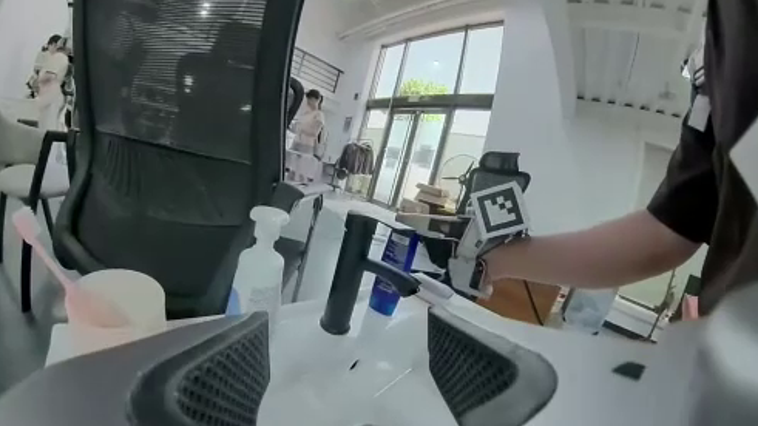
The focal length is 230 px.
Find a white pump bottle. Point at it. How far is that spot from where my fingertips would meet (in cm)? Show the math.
Where the fingertips would meet: pixel (363, 304), depth ≈ 11.0 cm
White pump bottle: pixel (263, 258), depth ≈ 21.9 cm
Ahead = object depth - fingertip depth = 21.9 - 11.0 = 10.9 cm
Right of the fingertips ≈ -9.1 cm
Down from the fingertips ≈ 0.7 cm
Distance = sqrt(ahead^2 + right^2 + down^2) = sqrt(10.9^2 + (-9.1)^2 + 0.7^2) = 14.2 cm
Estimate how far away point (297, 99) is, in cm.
88.6
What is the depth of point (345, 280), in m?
0.300
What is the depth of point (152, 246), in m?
0.302
